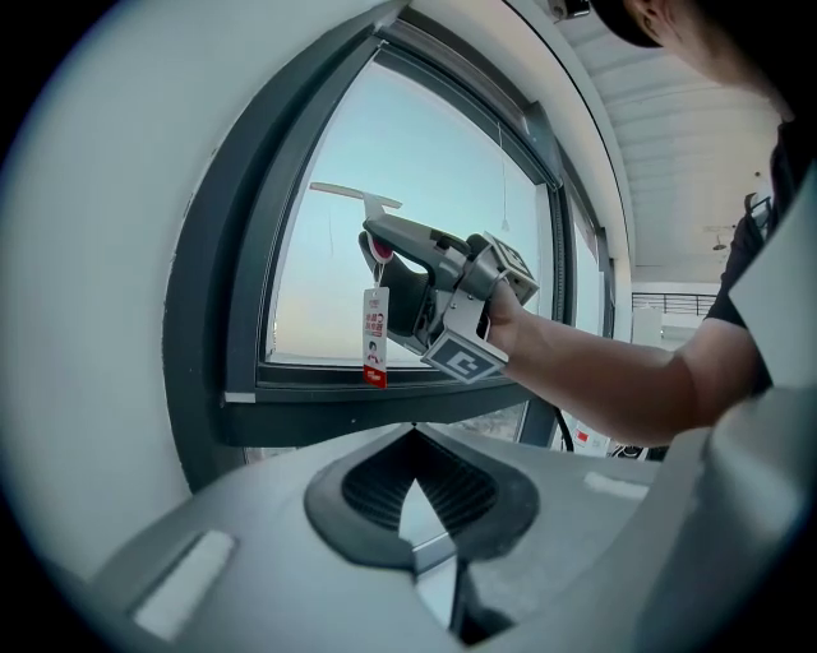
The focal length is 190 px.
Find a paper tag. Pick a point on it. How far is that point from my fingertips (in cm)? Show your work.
Where the fingertips would meet: pixel (424, 416), depth ≈ 11.0 cm
Paper tag: pixel (374, 337), depth ≈ 18.3 cm
Ahead = object depth - fingertip depth = 18.3 - 11.0 = 7.3 cm
Right of the fingertips ≈ -4.3 cm
Down from the fingertips ≈ -4.4 cm
Straight-line distance = √(ahead² + right² + down²) = √(7.3² + (-4.3)² + (-4.4)²) = 9.5 cm
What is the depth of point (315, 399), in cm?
20.0
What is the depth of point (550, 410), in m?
0.59
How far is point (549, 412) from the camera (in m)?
0.60
